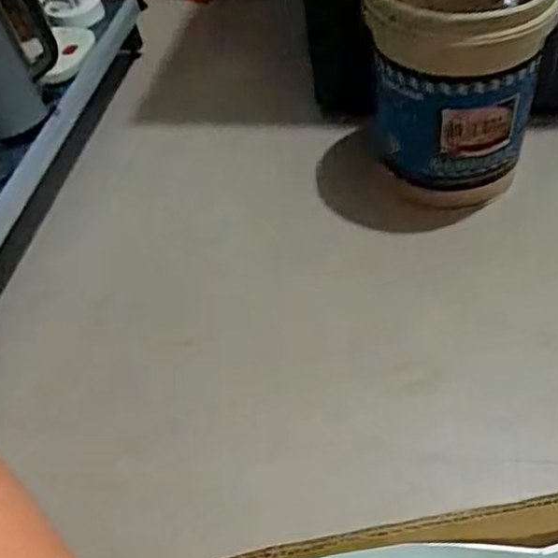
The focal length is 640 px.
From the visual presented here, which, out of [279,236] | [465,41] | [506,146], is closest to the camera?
[465,41]

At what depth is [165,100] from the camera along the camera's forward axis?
1.451 meters

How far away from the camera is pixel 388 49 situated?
94.9cm

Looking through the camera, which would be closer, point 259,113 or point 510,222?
point 510,222

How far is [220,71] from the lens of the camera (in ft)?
4.563

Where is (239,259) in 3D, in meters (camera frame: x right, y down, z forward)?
(-0.060, -0.029, 1.121)

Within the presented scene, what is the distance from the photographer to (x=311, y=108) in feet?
4.491

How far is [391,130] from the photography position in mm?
1042

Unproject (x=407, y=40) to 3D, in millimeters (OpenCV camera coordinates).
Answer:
(183, -323, 929)

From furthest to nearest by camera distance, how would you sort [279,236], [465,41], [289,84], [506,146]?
[289,84] → [279,236] → [506,146] → [465,41]

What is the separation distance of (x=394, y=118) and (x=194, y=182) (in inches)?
15.10

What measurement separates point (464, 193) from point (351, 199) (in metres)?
0.192

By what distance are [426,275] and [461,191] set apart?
0.153 metres

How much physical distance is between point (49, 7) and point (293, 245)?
0.651 m

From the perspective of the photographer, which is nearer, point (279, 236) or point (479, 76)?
point (479, 76)

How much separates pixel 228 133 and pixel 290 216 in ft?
0.840

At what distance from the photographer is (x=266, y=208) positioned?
46.58 inches

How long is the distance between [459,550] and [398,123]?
2.742 ft

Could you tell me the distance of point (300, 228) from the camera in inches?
44.96

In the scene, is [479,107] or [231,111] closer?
[479,107]

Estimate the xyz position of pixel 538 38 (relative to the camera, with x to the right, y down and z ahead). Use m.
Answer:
(0.353, -0.319, 0.885)

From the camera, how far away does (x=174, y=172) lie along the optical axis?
122.2 centimetres

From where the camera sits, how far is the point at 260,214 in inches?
46.21
